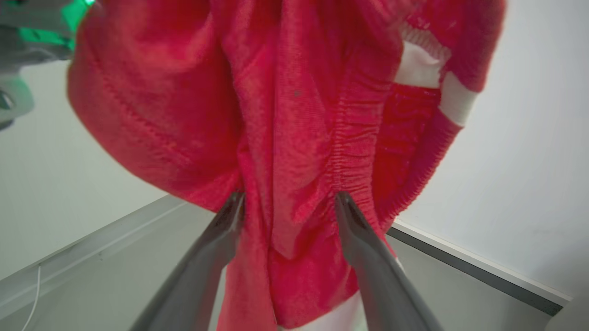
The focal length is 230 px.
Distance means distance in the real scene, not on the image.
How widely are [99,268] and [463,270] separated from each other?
0.931m

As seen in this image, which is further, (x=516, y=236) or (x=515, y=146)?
(x=516, y=236)

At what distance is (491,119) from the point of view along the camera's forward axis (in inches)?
15.92

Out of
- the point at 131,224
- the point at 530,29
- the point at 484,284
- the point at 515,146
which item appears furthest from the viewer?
the point at 131,224

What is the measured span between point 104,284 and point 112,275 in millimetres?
25

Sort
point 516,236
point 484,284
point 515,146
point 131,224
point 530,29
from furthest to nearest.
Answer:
point 131,224 > point 484,284 > point 516,236 > point 515,146 > point 530,29

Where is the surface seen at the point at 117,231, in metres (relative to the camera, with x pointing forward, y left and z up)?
(0.608, 0.484, -0.129)

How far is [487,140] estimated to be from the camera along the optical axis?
16.69 inches

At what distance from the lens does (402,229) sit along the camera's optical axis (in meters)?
0.662

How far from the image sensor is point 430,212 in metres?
0.585

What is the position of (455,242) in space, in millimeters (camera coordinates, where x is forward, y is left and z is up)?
(571, -429, -153)

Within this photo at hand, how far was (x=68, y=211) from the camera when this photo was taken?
50.4cm

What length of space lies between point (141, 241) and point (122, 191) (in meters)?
0.145

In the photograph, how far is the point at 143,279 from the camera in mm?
499

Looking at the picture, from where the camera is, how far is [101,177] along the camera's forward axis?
1.789 ft

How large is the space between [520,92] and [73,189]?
93.0cm

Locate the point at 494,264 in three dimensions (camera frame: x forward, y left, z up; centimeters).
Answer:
(51.5, -49.1, -19.3)

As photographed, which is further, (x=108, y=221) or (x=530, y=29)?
(x=108, y=221)

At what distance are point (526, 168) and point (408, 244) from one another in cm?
35.4

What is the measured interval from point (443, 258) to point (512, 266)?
0.482ft

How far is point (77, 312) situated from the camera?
442 mm

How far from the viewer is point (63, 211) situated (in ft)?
1.624

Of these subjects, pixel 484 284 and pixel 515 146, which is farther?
pixel 484 284
